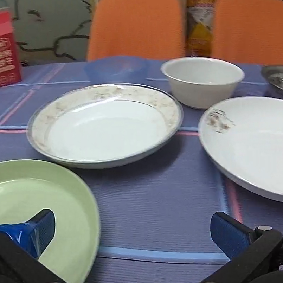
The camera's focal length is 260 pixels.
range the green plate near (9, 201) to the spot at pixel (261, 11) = 101.1 centimetres.
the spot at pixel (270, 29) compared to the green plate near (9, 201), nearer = The green plate near (9, 201).
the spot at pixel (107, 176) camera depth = 24.9 centimetres.
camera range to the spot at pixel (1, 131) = 33.5 centimetres.
